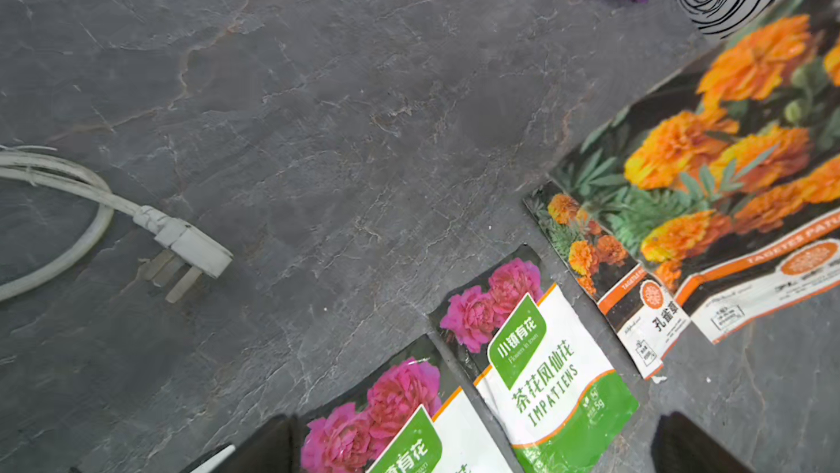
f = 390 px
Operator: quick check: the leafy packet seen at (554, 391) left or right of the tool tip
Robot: right
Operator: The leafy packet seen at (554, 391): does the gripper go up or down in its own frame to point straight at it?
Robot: down
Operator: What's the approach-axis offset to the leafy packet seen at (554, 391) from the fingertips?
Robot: 133 mm
